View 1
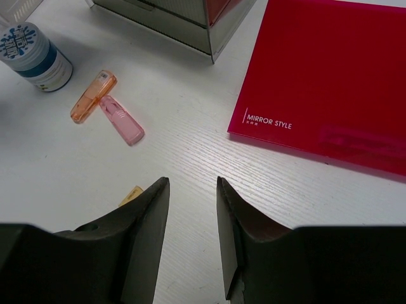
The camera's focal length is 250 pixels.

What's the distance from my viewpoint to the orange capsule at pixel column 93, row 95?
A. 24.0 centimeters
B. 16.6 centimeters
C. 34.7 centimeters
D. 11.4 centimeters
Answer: C.
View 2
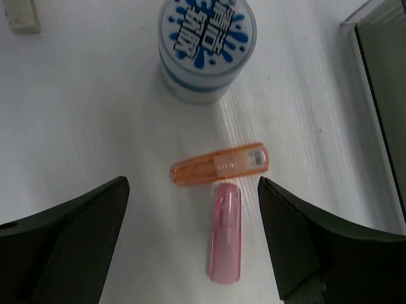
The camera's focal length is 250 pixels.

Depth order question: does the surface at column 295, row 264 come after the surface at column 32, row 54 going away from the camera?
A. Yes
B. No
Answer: B.
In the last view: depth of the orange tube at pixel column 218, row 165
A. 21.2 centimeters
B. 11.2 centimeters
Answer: A.
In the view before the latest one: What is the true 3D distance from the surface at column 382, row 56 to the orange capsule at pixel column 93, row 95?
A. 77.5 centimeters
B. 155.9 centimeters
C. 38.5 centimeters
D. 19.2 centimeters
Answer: C.
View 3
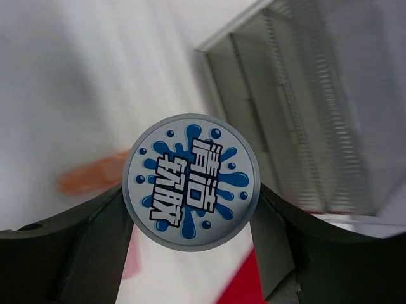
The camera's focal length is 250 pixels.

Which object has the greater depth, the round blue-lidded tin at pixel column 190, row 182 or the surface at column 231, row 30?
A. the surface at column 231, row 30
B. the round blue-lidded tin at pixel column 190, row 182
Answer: A.
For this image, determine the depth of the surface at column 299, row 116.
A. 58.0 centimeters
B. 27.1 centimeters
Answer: B.
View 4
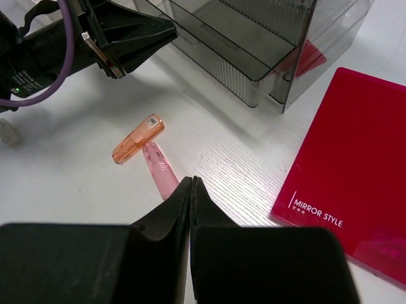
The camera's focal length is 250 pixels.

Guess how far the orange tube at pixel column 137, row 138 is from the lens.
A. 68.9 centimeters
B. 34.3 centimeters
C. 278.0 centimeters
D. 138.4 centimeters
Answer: B.
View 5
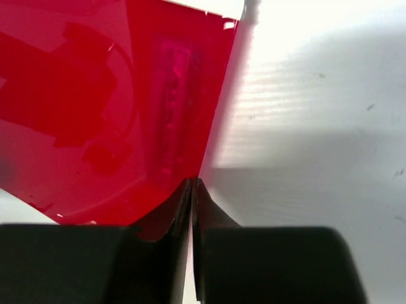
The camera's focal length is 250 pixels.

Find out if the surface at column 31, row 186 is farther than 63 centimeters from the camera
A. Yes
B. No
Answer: B.
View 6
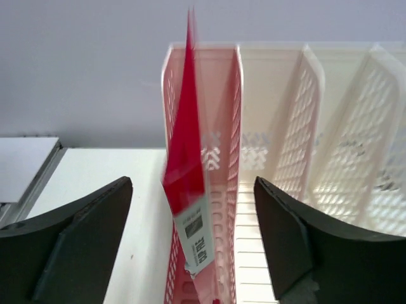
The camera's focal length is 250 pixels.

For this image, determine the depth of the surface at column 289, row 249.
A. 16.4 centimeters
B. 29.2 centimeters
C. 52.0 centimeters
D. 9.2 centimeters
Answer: D.
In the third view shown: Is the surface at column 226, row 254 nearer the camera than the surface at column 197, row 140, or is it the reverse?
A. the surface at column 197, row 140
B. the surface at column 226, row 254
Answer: A.
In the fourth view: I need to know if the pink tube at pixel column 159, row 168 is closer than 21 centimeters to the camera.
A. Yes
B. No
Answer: B.
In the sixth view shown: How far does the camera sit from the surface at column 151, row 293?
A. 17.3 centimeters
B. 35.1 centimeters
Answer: B.
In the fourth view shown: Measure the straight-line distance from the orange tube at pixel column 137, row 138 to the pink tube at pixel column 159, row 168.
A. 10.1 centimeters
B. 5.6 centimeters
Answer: B.
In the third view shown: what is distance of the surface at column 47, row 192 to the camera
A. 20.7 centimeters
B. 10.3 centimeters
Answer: A.
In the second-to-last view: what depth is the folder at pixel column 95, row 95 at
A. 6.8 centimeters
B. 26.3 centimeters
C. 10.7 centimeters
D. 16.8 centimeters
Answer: D.
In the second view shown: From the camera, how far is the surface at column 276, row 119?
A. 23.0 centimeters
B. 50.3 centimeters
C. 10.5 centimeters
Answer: A.
